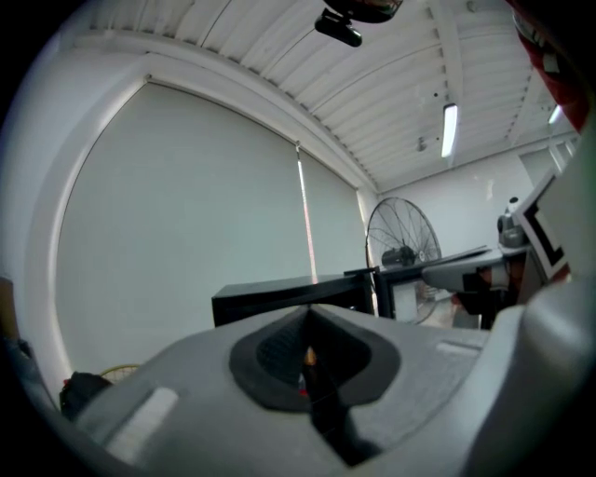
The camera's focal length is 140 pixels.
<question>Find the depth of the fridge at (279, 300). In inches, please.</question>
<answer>Around 10.2 inches.</answer>
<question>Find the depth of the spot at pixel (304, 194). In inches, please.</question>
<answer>Around 52.9 inches.</answer>
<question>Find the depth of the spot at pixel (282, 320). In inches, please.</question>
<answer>Around 3.3 inches.</answer>
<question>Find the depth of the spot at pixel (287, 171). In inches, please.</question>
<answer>Around 49.1 inches.</answer>
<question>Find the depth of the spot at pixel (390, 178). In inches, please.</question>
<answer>Around 98.4 inches.</answer>
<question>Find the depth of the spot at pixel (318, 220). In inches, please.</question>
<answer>Around 55.1 inches.</answer>
